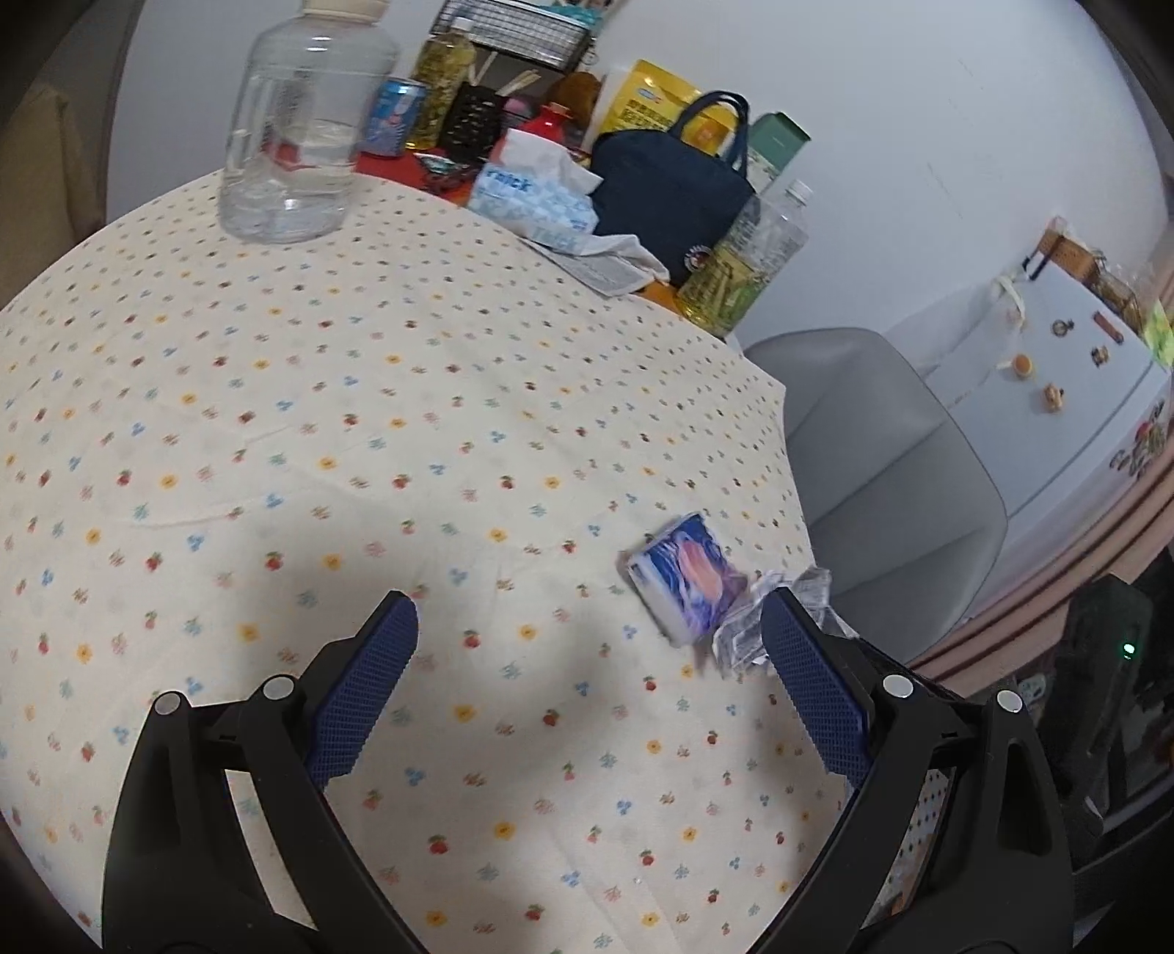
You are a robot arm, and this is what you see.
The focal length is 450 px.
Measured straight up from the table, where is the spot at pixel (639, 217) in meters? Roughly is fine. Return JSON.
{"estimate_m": 0.06}

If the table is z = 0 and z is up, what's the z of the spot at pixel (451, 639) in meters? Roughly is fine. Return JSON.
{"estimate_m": 0.00}

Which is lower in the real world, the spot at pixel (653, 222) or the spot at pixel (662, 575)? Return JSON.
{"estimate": "spot at pixel (662, 575)"}

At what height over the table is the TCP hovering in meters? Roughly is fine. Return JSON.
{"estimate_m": 0.07}

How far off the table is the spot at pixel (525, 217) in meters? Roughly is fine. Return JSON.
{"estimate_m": 0.03}

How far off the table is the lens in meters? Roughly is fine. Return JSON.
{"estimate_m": 0.17}

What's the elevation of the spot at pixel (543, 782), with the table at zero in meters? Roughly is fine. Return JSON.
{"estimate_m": 0.00}

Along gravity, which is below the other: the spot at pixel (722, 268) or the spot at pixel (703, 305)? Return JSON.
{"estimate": "spot at pixel (703, 305)"}

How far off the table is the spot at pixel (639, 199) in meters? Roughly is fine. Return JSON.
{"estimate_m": 0.08}

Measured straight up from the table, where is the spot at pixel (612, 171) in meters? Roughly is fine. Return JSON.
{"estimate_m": 0.09}

